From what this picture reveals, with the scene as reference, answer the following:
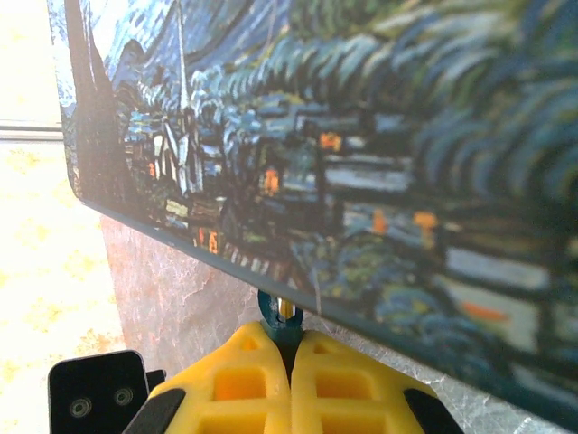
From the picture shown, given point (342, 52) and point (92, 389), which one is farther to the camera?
point (92, 389)

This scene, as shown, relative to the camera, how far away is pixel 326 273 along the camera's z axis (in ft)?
0.18

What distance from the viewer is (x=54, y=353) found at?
0.56 metres

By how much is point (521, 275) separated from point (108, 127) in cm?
9.8

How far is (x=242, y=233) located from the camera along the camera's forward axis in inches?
2.58

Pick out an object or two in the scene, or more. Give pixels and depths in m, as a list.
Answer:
- padlock [279, 322]: 0.084 m

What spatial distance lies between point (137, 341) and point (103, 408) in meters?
0.33

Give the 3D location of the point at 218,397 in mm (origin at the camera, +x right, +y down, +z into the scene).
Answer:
(-14, 34, 65)

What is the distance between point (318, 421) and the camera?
0.06 m

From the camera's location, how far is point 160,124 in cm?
7.7

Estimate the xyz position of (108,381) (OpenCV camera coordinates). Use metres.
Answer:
(-0.088, 0.080, 0.168)

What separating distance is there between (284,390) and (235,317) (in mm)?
169

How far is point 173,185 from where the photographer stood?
0.08m

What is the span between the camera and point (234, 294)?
0.729ft

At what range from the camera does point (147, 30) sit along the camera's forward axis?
0.07m

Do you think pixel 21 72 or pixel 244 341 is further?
pixel 21 72

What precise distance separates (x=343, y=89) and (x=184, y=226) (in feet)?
0.15

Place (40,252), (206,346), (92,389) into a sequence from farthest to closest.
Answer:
(40,252) > (206,346) > (92,389)
